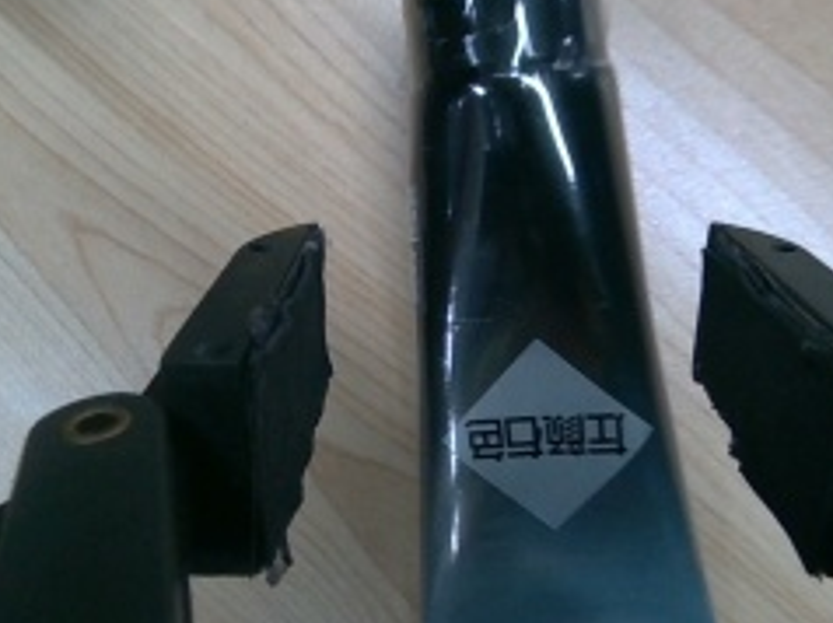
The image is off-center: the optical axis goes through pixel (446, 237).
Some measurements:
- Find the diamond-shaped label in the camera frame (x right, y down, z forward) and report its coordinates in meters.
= (0.017, 0.033, 0.125)
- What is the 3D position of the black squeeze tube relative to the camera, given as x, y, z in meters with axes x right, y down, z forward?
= (0.018, 0.054, 0.121)
